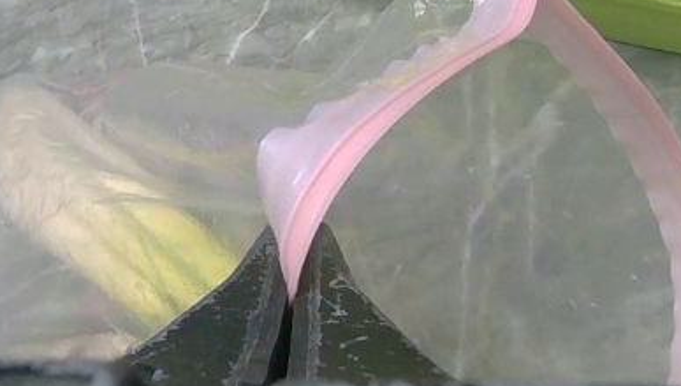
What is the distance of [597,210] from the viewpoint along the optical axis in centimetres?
37.1

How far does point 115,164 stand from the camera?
1.260 ft

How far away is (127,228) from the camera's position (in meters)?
0.360

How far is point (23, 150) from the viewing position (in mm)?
388

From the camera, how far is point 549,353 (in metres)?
0.357

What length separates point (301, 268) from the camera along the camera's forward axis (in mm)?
114

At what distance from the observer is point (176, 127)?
0.394 metres

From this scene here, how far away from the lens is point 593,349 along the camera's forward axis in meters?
0.355

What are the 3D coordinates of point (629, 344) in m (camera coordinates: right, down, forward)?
(0.132, 0.069, 0.352)

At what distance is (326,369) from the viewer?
0.079 metres

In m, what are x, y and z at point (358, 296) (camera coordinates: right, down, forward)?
(0.002, 0.014, 0.103)

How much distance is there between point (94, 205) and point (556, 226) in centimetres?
22.4

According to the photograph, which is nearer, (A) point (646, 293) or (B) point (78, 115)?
(A) point (646, 293)

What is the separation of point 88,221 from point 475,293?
7.40 inches

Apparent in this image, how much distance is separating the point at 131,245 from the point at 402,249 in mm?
129

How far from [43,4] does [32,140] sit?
0.088 meters

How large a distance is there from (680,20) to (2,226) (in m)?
0.337

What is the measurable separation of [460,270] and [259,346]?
0.292 m

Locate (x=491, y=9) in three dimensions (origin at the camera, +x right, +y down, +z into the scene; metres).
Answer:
(0.031, -0.038, 0.154)
